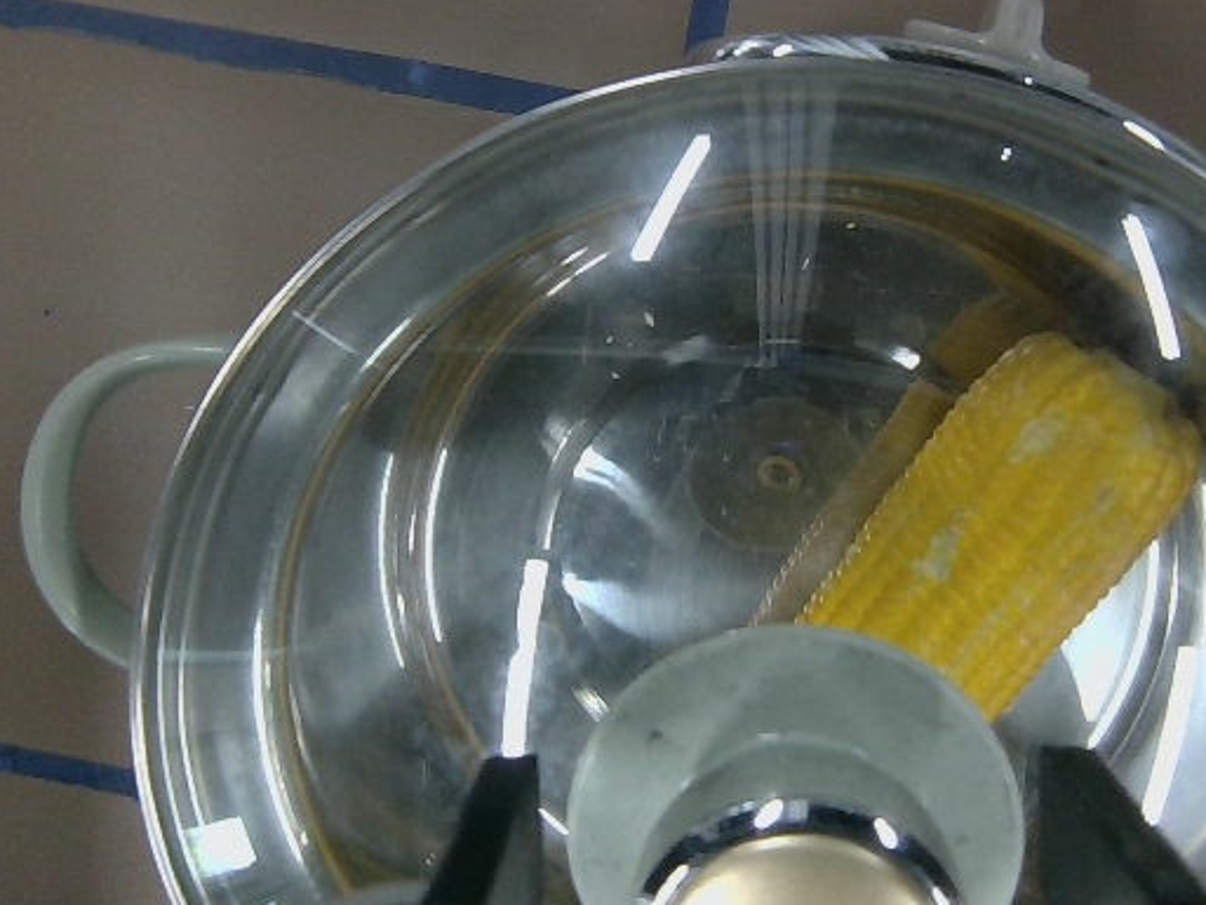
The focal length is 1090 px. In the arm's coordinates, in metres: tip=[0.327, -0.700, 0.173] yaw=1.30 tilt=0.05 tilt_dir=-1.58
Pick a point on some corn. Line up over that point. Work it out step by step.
Corn: at (1063, 461)
Spot straight below the gripper: (785, 795)
Gap right in the image ≈ 0.060 m
Gap up in the image ≈ 0.035 m
Image right, in the arm's axes = (cos(yaw), sin(yaw)) = (cos(1.30), sin(1.30)) = (0.267, 0.964)
Image up, in the arm's axes = (-sin(yaw), cos(yaw)) = (-0.964, 0.267)
Move = gap right · image right + gap up · image up = 0.060 · (0.267, 0.964) + 0.035 · (-0.964, 0.267) = (-0.018, 0.067) m
Target = tip + move = (0.327, -0.700) + (-0.018, 0.067) = (0.309, -0.633) m
Length of the move = √((-0.018)² + 0.067²) = 0.069 m
Lined up before the move (within 0.02 m)? 0.069 ≥ 0.02, so no
